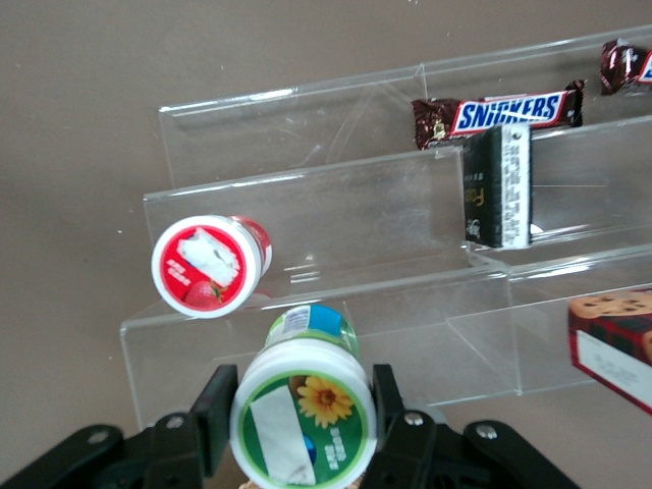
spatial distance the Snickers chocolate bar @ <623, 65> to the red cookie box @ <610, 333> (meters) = 0.26
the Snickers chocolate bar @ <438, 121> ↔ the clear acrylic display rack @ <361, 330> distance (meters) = 0.19
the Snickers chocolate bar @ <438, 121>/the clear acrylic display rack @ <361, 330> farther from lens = Snickers chocolate bar
